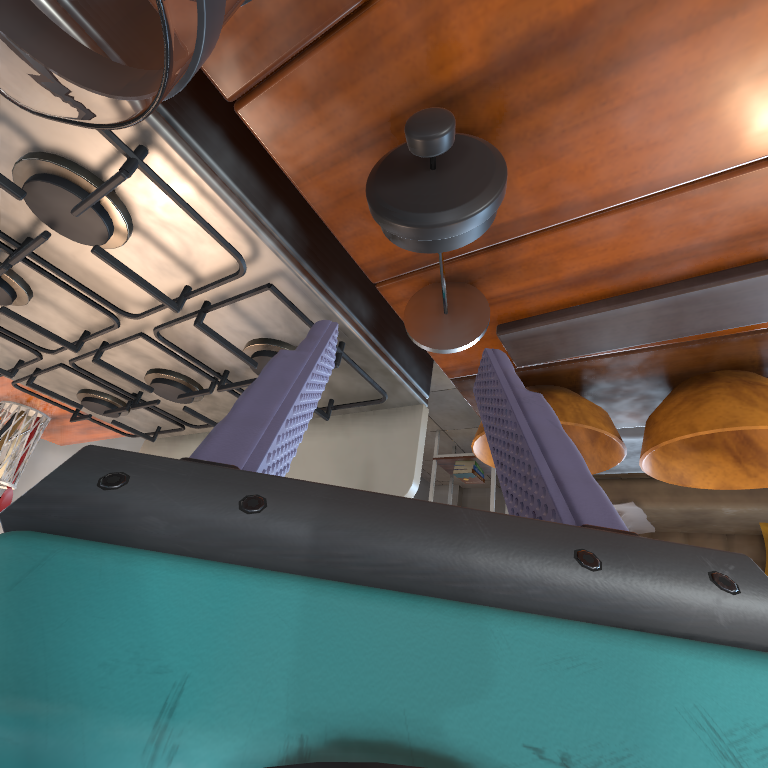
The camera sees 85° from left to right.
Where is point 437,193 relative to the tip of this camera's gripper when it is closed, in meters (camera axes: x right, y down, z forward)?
(0.023, -0.111, 0.064)

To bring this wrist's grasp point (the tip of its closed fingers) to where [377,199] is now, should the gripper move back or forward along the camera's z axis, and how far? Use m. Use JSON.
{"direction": "forward", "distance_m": 0.076}

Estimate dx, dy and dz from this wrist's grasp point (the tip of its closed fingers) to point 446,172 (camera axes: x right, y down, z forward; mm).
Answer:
(30, -128, 71)

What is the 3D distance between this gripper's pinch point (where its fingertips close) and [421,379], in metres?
0.397

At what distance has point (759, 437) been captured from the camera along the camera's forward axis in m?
0.527

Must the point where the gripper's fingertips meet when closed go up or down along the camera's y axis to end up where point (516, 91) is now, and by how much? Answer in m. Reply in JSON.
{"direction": "up", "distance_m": 0.183}

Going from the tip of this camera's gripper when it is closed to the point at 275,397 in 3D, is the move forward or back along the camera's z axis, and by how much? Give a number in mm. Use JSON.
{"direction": "back", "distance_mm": 82}

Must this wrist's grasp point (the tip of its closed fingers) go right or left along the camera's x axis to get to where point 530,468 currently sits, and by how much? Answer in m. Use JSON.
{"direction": "right", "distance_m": 0.031}

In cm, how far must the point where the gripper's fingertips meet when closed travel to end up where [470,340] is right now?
20.9

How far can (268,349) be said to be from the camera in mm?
520

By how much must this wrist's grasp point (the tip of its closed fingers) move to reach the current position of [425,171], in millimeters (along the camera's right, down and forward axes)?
(17, -131, 75)

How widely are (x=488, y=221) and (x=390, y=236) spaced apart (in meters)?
0.069

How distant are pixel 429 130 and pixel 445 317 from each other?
0.193 metres

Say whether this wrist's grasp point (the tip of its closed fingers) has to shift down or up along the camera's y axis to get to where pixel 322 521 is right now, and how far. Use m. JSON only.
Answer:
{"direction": "down", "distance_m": 0.037}

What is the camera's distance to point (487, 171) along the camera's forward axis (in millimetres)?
274

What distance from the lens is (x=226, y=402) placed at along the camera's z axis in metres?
0.711

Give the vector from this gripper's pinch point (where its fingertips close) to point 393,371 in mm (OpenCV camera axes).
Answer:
(1, -3, 333)

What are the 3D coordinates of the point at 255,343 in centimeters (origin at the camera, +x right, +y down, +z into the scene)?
(-15.9, -5.0, 51.6)

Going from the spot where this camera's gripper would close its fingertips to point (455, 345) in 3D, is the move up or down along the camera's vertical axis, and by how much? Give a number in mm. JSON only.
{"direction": "up", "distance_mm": 24}
